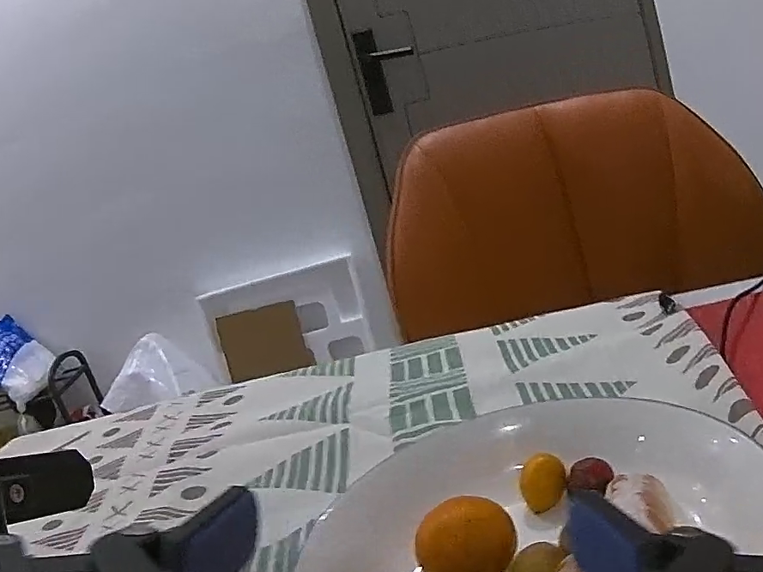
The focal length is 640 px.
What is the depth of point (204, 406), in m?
0.54
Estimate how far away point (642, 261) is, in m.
0.76
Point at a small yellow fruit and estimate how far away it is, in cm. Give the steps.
Location: (542, 473)
Edge pixels: (537, 513), (547, 454)
Span in pixels = √((547 - 537)² + (513 - 454)²) = 60 px
True span ≈ 2.9 cm
Depth = focal length × true span / span in pixels = 640 × 2.9 / 60 = 30.9 cm
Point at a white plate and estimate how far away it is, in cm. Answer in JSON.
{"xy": [356, 570], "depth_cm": 26.8}
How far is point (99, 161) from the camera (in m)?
1.65
